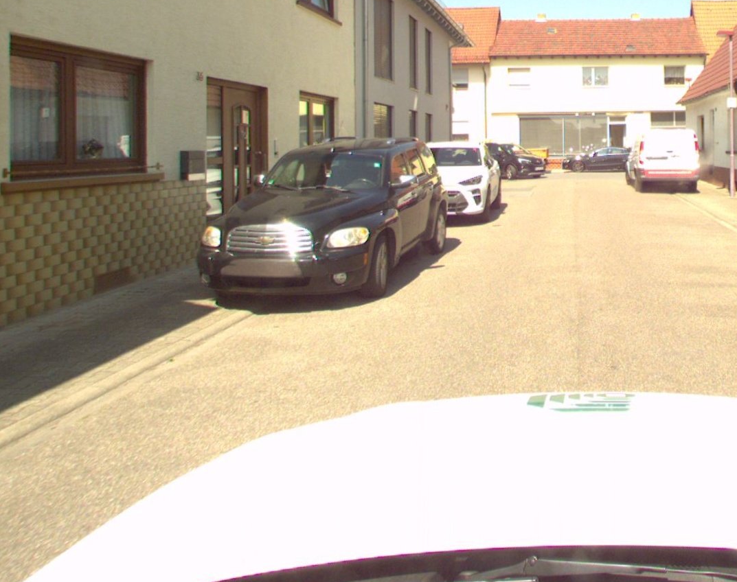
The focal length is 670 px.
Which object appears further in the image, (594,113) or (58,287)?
(594,113)

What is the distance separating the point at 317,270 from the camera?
662 centimetres

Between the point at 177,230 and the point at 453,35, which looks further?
the point at 453,35

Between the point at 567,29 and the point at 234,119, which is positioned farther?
the point at 567,29

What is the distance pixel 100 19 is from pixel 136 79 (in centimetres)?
98

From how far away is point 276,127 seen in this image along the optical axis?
1163 cm

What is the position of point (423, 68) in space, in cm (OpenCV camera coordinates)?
(167, -699, 2133)

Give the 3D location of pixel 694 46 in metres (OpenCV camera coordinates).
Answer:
(18.06, -13.20, 33.05)

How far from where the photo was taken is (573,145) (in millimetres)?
36056

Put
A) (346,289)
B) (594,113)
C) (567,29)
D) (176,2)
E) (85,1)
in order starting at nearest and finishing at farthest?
(346,289) < (85,1) < (176,2) < (594,113) < (567,29)

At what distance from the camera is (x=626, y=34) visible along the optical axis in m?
35.7

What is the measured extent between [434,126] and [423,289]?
55.7 feet

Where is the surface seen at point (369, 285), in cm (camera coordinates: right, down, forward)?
(6, -5, 702)

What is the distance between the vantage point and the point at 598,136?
39121mm

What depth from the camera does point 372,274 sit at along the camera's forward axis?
23.0 feet

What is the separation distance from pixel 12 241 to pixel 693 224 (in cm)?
962

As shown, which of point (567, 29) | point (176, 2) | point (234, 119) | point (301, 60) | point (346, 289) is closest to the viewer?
point (346, 289)

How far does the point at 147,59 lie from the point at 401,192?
3365mm

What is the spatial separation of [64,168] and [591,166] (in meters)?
29.5

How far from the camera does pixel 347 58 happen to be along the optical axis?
14.6m

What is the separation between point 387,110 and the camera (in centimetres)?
1819

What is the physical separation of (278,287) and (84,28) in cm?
342

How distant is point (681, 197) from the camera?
16.7m
